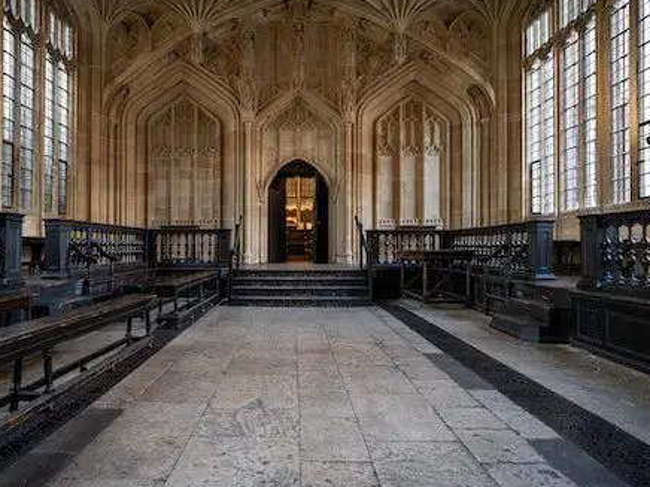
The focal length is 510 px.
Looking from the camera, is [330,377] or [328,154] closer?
[330,377]

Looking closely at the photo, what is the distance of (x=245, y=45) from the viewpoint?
1654cm

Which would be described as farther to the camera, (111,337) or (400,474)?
(111,337)

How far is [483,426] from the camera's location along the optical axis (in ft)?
10.7

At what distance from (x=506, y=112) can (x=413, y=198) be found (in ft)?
12.6

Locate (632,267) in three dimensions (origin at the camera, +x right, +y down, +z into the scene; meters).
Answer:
(3.32, 0.26, 5.64)

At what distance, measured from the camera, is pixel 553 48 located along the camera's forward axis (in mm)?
12983

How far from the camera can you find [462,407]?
3678 millimetres

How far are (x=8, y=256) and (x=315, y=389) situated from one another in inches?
172

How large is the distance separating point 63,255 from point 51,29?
8.38 metres

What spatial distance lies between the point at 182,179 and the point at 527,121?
10.7 meters

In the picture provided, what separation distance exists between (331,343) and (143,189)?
12.6 m

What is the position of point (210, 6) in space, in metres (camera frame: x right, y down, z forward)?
(-3.38, -6.98, 15.15)

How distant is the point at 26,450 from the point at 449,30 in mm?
16185

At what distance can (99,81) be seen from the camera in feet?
48.9

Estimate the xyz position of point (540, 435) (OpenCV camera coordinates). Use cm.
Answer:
(131, 117, 312)

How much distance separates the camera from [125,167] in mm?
16357

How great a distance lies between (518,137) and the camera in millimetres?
14564

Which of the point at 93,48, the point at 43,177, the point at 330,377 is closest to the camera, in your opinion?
the point at 330,377

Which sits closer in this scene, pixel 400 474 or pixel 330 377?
pixel 400 474

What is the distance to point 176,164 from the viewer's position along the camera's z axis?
17.0m

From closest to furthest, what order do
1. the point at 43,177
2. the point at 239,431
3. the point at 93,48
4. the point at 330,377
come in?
1. the point at 239,431
2. the point at 330,377
3. the point at 43,177
4. the point at 93,48

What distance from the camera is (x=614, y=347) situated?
5.29 meters
